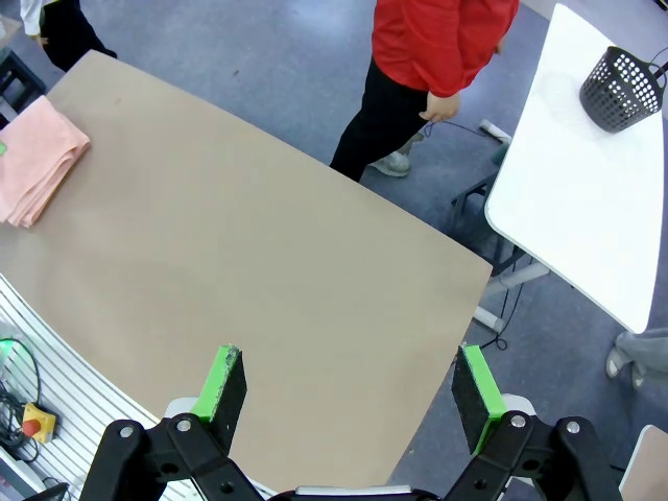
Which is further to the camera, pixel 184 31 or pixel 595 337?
pixel 184 31

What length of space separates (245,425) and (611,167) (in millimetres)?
1174

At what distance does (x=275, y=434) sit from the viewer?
2.037ft

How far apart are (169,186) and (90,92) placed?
39.9 cm

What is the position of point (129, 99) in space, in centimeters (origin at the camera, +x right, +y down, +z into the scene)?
(-49.5, -38.0, 75.9)

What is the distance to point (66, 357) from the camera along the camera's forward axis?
0.725 m

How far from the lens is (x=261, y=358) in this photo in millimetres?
654

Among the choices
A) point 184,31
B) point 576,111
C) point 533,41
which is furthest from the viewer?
point 533,41

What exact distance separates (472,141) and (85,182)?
72.68 inches

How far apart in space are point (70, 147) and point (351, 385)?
813 millimetres

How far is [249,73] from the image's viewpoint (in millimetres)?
1827

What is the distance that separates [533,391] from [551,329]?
331 mm

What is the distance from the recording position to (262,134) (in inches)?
30.32

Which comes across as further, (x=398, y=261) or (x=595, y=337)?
(x=595, y=337)

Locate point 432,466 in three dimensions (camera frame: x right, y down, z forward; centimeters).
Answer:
(44.1, 94.7, 149.5)

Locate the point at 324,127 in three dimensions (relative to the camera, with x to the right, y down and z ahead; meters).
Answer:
(-0.057, -0.638, 1.783)

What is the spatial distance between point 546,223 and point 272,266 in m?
0.642

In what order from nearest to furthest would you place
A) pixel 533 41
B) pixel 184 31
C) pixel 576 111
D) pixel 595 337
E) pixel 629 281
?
pixel 629 281 < pixel 576 111 < pixel 595 337 < pixel 184 31 < pixel 533 41

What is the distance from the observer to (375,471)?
2.040 feet

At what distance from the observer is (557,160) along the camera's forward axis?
86.6 cm

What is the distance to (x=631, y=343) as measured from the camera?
151.0 cm

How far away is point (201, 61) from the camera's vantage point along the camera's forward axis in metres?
1.825

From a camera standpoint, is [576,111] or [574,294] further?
[574,294]
